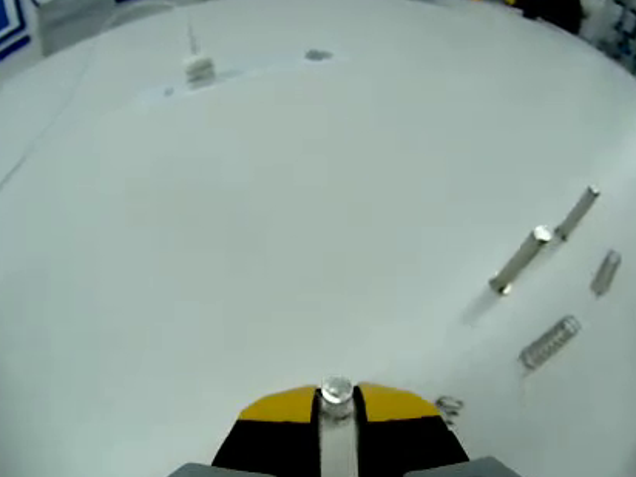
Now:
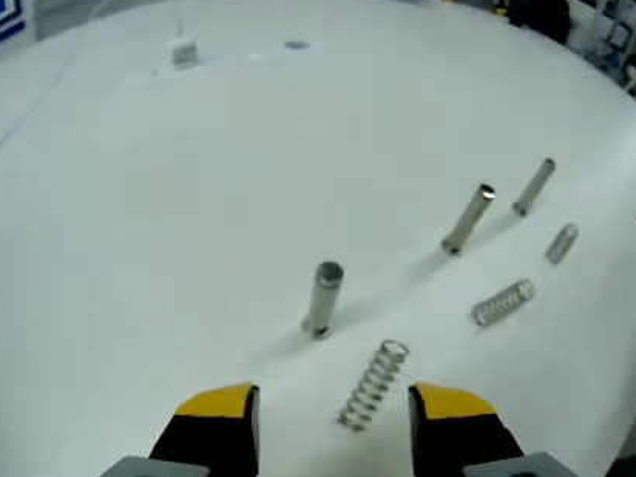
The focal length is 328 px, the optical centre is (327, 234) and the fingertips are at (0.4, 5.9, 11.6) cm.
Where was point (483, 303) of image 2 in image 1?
[531, 344]
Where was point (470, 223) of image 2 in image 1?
[521, 264]
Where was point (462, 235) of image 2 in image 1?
[511, 275]
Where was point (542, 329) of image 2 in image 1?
[585, 366]
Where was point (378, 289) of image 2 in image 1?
[429, 337]
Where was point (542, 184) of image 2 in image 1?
[584, 212]
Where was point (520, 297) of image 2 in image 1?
[566, 334]
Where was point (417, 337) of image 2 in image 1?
[468, 387]
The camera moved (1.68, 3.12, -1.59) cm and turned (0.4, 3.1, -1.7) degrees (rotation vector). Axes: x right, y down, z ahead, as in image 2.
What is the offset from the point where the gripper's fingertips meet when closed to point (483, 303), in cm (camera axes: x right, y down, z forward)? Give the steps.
Match in image 1: (531, 344)
Lens distortion: too large to triangulate
Depth by eye ≈ 19.3 cm
Right of the camera ≈ 10.2 cm
Down from the camera ≈ 4.5 cm
From the fingertips = (right, down, depth) - fingertips = (10.2, 4.5, 19.3) - (0.4, 5.9, 11.6) = (9.8, -1.4, 7.7) cm
Is that point where the fingertips would close? no
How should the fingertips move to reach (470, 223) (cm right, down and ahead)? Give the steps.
Match in image 1: (521, 264)
Lens distortion: too large to triangulate
Depth by eye ≈ 19.7 cm
Right of the camera ≈ 9.1 cm
Down from the camera ≈ -0.7 cm
From the fingertips = (right, down, depth) - fingertips = (9.1, -0.7, 19.7) - (0.4, 5.9, 11.6) = (8.7, -6.6, 8.1) cm
Is that point where the fingertips would close? no
